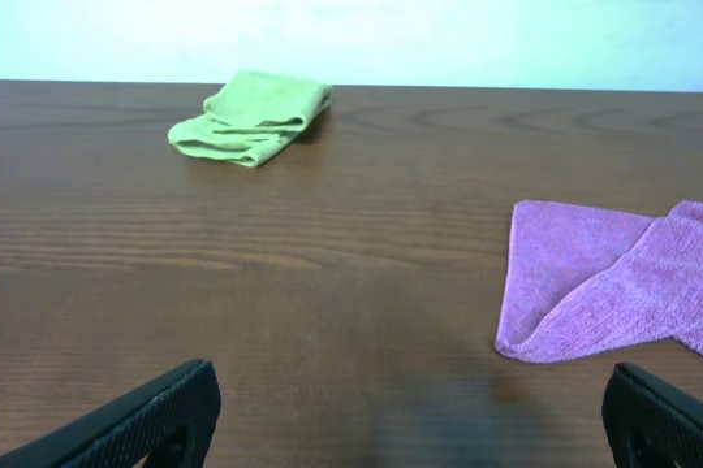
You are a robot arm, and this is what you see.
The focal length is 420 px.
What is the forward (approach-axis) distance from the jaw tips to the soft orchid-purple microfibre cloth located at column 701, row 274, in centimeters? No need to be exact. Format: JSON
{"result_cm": 22}
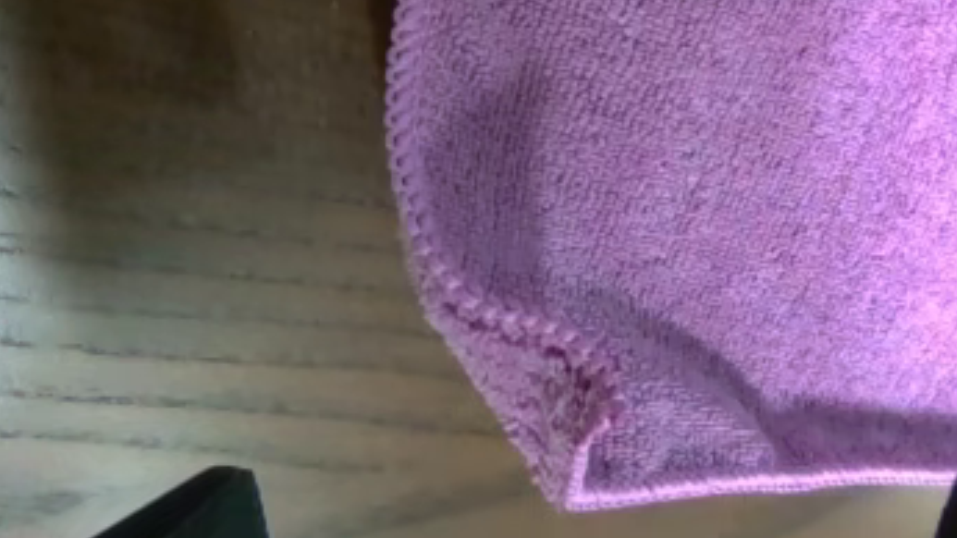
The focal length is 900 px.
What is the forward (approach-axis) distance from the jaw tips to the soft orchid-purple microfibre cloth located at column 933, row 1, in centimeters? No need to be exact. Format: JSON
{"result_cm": 11}
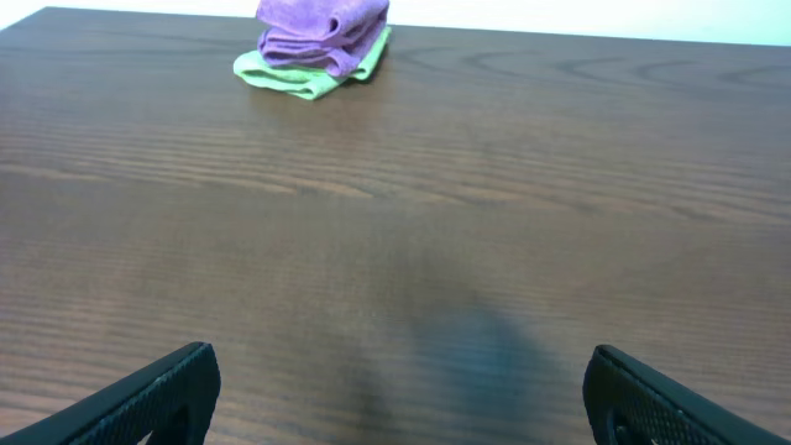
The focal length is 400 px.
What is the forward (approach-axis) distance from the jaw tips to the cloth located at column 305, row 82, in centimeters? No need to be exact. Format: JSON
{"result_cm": 37}
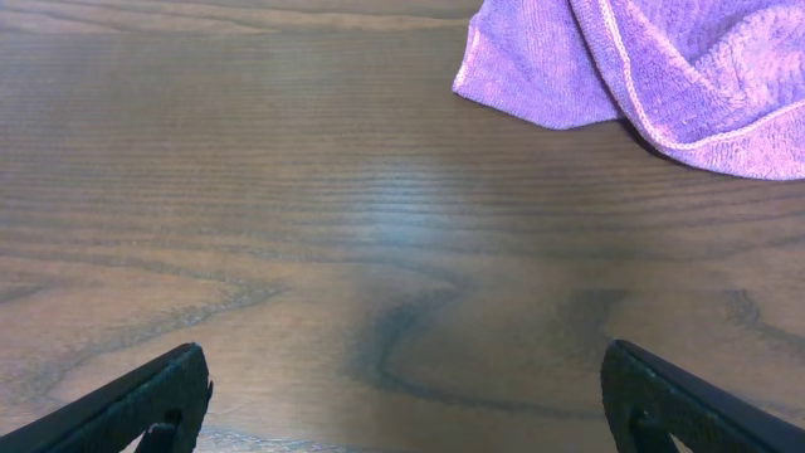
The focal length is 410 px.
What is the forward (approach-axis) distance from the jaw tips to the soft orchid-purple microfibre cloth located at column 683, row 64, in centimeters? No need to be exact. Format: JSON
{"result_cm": 14}
